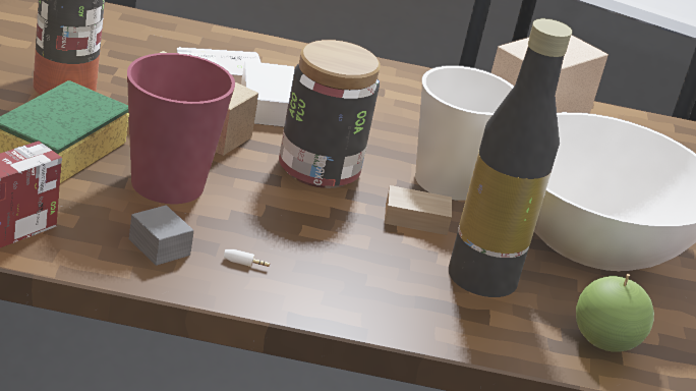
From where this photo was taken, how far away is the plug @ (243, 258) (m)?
Roughly 1.070 metres from the viewpoint.
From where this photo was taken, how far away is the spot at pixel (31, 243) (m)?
Roughly 1.048 metres from the viewpoint.
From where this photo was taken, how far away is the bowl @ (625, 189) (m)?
Roughly 1.246 metres from the viewpoint.
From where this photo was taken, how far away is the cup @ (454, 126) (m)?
Roughly 1.176 metres from the viewpoint.
